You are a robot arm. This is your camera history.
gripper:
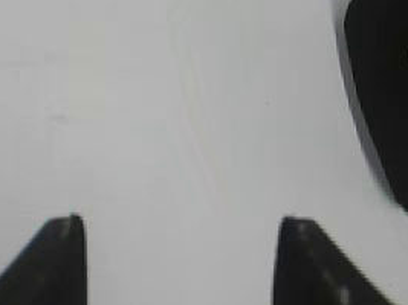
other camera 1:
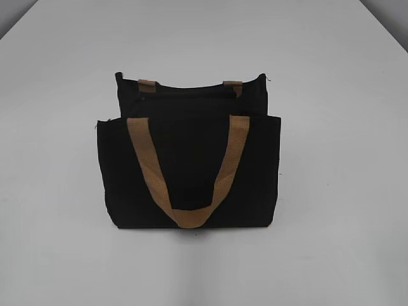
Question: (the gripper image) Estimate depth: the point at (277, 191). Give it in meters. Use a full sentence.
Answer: The image puts the point at (277, 191) at a depth of 0.331 m.

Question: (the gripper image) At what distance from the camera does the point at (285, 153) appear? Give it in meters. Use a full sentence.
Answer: Looking through the camera, the point at (285, 153) is about 0.343 m away.

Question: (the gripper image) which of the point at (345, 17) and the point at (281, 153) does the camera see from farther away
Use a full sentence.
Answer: Comparing the point at (281, 153) and the point at (345, 17), the more distant object is the point at (345, 17).

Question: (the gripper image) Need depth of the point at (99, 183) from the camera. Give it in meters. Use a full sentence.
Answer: From the lens, the point at (99, 183) is about 0.323 m away.

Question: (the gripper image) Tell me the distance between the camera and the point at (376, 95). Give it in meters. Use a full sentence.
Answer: The range from the camera to the point at (376, 95) is 0.367 m.

